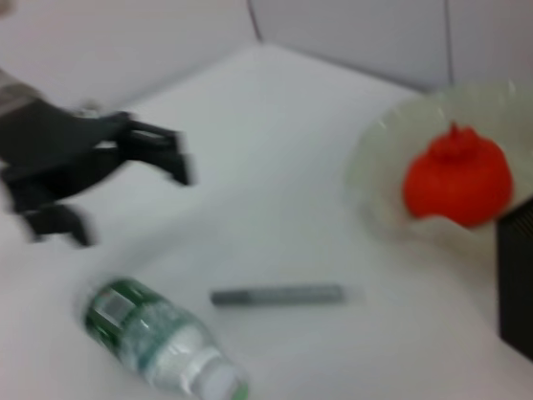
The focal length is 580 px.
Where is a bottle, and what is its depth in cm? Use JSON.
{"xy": [159, 340], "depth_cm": 41.5}
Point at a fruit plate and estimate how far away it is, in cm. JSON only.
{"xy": [512, 114], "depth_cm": 53.4}
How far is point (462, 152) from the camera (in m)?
0.460
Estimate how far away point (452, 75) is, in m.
0.632
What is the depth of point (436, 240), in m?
0.474
